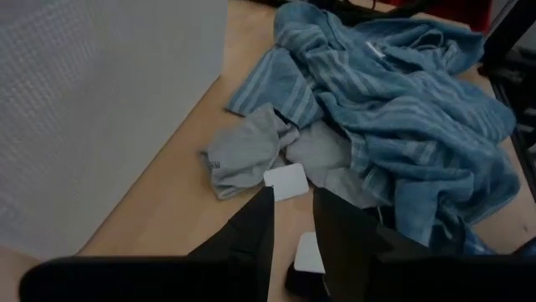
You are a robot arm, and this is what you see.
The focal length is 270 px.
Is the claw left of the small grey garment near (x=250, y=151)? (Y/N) N.
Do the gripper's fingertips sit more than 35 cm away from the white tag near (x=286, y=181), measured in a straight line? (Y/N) N.
